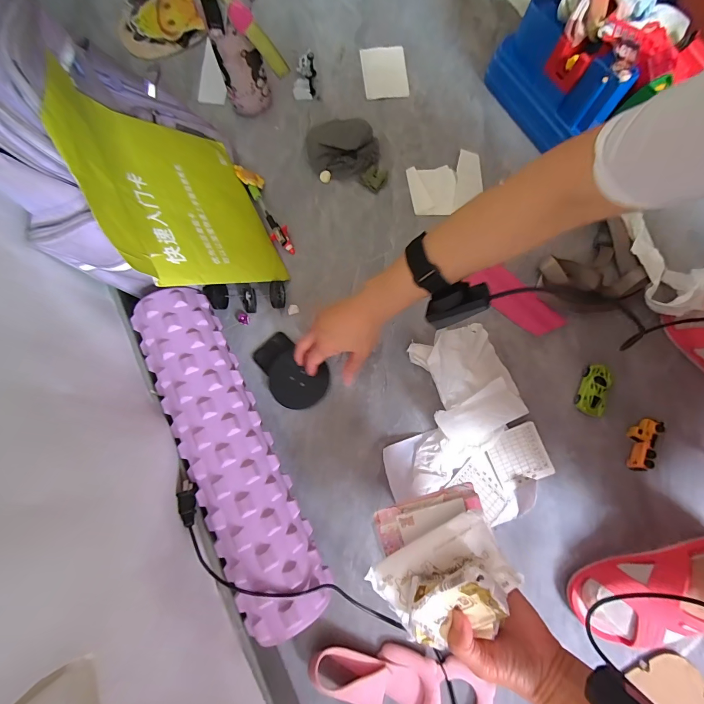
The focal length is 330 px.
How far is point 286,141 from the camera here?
614 mm

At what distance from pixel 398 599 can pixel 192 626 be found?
0.219 meters

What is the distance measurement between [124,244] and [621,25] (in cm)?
73.2

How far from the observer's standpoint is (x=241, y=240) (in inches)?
20.01

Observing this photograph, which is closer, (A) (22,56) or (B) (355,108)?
(A) (22,56)

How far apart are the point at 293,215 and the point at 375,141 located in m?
0.196

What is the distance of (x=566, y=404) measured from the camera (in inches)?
19.82

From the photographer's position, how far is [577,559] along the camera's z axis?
451 millimetres

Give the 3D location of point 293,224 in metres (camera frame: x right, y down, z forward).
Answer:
(-0.101, -0.220, 0.575)

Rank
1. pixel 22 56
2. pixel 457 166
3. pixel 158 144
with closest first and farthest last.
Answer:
pixel 22 56 → pixel 158 144 → pixel 457 166

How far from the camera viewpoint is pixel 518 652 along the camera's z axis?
1.001 feet

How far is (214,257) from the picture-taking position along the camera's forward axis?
45.7 centimetres

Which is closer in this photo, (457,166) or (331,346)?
(331,346)

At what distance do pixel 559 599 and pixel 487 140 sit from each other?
748 mm

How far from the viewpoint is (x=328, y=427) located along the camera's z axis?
0.492 meters

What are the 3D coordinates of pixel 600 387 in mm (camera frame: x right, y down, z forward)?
(368, 52, 491)

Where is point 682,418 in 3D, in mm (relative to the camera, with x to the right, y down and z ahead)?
(505, 102, 506)

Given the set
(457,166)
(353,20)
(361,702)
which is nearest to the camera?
(361,702)

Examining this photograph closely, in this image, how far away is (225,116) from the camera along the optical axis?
608 millimetres

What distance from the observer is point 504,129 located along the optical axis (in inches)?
24.68

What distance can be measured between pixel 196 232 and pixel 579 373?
23.54 inches

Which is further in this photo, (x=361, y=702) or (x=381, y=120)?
(x=381, y=120)

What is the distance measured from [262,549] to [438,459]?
0.255 m
